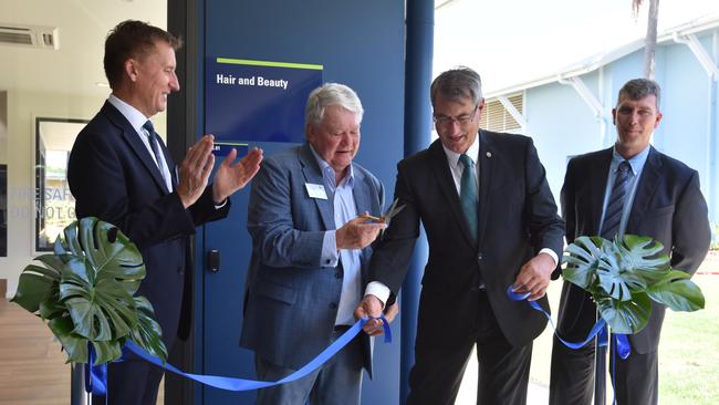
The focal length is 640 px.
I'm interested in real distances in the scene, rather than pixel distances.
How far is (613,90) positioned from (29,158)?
3581mm

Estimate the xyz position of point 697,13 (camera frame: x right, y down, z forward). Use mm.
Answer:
(1962, -1095, 3727)

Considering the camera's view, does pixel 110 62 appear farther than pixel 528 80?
No

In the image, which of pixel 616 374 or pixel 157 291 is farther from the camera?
pixel 616 374

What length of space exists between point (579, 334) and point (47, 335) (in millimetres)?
3866

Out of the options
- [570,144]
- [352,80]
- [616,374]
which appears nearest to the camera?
[616,374]

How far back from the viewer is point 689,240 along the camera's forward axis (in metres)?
2.76

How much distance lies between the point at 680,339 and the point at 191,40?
369 cm

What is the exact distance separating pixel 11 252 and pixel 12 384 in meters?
1.22

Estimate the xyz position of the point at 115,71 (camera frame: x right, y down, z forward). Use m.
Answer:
(-0.81, -0.44, 2.14)

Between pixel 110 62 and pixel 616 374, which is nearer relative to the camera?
pixel 110 62

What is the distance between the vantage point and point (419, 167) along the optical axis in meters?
2.38

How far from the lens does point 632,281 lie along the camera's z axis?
6.79 feet

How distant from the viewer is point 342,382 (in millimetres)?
2344

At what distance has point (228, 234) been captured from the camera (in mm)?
3400

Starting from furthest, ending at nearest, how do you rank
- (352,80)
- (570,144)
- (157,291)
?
1. (570,144)
2. (352,80)
3. (157,291)

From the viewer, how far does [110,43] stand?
2139 mm

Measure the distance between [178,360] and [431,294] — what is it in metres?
1.59

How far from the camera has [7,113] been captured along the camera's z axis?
12.8ft

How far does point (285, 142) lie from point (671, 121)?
7.31ft

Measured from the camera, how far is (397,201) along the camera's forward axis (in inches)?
93.9

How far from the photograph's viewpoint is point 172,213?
195cm

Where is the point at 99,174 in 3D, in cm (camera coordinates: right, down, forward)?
(-79, -9, 196)
